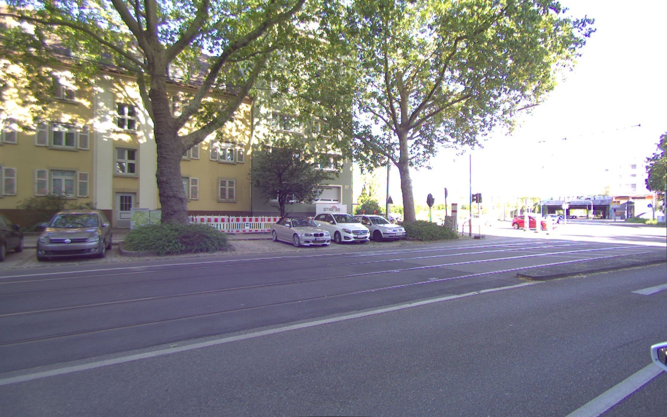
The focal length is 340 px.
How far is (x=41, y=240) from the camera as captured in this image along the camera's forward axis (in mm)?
10491

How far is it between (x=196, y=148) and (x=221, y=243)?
14447 mm

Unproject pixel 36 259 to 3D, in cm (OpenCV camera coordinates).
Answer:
(-931, 146, 1064)

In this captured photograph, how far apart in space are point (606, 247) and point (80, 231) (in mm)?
19880

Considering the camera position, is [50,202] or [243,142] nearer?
[50,202]

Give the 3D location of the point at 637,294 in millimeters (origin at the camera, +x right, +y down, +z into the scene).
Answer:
(5472, 1459, 6212)

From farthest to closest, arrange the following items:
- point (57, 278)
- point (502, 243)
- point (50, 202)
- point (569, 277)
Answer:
point (50, 202) → point (502, 243) → point (569, 277) → point (57, 278)

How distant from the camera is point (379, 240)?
1843cm

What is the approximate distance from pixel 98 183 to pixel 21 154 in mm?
4041

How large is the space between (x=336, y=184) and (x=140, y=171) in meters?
16.2

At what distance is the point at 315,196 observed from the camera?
1065 inches

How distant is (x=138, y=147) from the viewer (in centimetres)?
2354

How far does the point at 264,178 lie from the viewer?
28.1 metres

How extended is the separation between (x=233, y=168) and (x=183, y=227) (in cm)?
1432

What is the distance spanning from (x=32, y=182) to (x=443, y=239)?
2458 cm

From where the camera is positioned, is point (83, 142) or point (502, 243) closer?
point (502, 243)

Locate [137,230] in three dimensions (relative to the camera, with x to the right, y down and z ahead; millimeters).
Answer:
(-7699, 732, 13251)

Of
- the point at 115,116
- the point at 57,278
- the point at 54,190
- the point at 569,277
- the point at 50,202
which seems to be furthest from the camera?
the point at 115,116

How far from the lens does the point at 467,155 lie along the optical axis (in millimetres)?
24155

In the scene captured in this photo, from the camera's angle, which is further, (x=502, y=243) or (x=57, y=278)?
(x=502, y=243)

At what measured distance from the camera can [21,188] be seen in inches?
804

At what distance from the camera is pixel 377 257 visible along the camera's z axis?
35.6 ft

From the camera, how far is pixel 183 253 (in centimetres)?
1253
